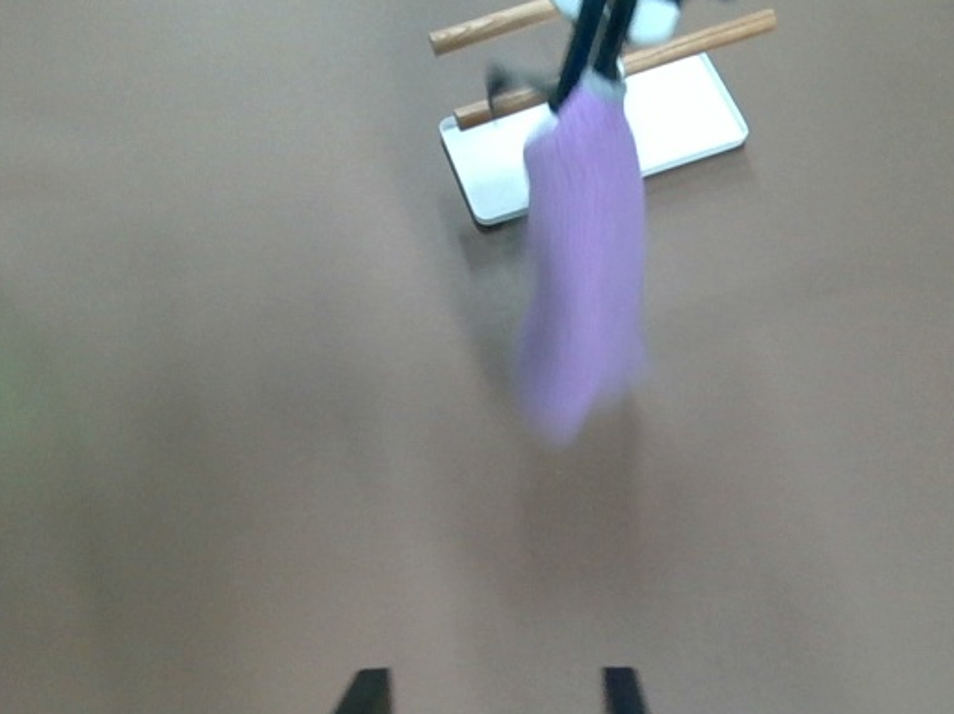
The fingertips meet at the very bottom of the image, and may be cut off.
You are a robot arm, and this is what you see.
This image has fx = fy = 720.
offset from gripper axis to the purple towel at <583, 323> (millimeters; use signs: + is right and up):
(34, 95)
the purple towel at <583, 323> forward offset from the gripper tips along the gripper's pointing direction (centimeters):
23
